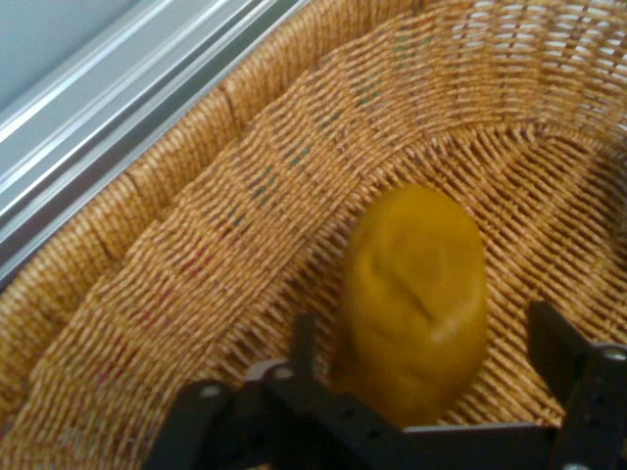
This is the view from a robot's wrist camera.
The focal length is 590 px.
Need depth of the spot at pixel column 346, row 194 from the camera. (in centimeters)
28.4 cm
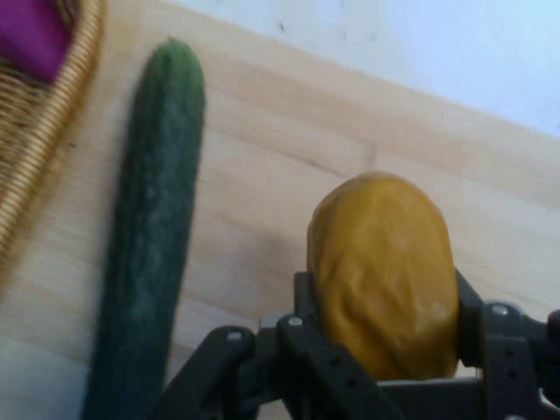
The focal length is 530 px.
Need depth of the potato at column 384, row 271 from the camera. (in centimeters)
15.2 cm
